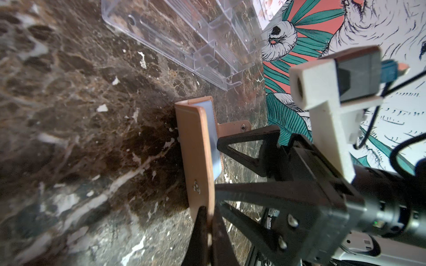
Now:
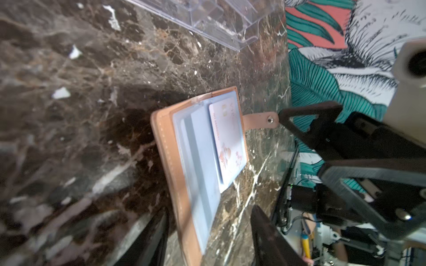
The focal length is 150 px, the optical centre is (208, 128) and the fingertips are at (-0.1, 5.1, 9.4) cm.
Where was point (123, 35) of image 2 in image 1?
[147, 72]
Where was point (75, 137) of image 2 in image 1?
[105, 142]
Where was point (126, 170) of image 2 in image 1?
[136, 176]
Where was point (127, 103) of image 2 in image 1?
[144, 121]
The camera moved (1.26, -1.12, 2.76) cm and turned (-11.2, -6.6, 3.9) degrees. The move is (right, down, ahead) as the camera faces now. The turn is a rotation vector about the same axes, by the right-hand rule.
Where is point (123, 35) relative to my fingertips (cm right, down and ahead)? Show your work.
In image 1: (147, 72)
Lens distortion: small
Corrected for the turn = (147, 72) rotated by (11.2, 6.6, -3.9) degrees = (157, 43)
Parallax in x = 157 - 123 = 34 px
Pixels from centre = 157 - 208 = -51 px
Depth = (focal length · move right - pixels from centre · move ahead) / parallax = (150 · 1.26 - (-51) · 2.76) / 34 = (189 - (-140.76)) / 34 = 329.76 / 34 = 9.7 cm
Right of the camera ≈ -5.5 cm
Down from the camera ≈ -5.7 cm
From the fingertips = (right, down, depth) - fingertips = (-5.5, -5.7, 9.7) - (-0.1, 5.1, 9.4) = (-5.4, -10.8, 0.3) cm
Between the fingers? no
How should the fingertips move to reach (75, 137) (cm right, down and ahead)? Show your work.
In image 1: (105, 142)
Lens distortion: small
Corrected for the turn = (105, 142) rotated by (11.2, 6.6, -3.9) degrees = (129, 119)
Parallax in x = 129 - 75 = 54 px
Pixels from centre = 129 - 208 = -79 px
Depth = (focal length · move right - pixels from centre · move ahead) / parallax = (150 · 1.26 - (-79) · 2.76) / 54 = (189 - (-218.04)) / 54 = 407.04 / 54 = 7.5 cm
Right of the camera = (x - centre x) · depth / focal length = (75 - 208) · 7.5 / 150 = -6.7 cm
Down from the camera = (y - centre y) · depth / focal length = (137 - 128) · 7.5 / 150 = 0.5 cm
From the fingertips = (right, down, depth) - fingertips = (-6.7, 0.5, 7.5) - (-0.1, 5.1, 9.4) = (-6.6, -4.6, -1.9) cm
Between the fingers? no
